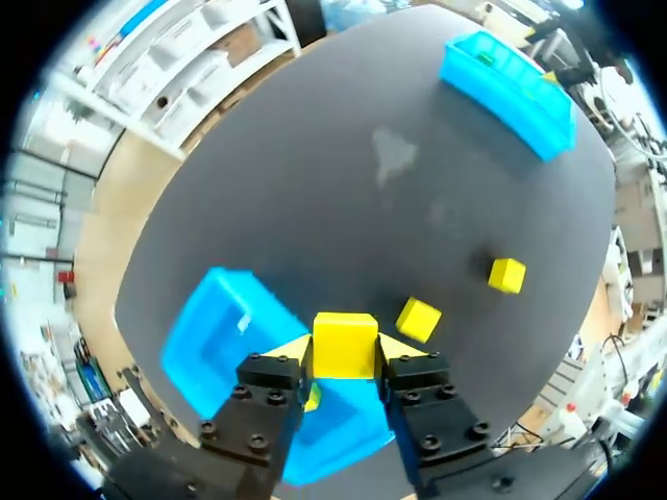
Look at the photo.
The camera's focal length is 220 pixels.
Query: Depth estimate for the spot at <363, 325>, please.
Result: about 4.1 in
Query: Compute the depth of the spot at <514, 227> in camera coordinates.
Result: about 8.5 in
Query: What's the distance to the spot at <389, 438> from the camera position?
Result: about 5.7 in
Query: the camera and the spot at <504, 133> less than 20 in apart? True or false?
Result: true
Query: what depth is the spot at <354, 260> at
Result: about 9.0 in
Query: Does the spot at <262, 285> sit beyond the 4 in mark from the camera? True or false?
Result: true
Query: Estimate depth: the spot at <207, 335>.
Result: about 9.0 in
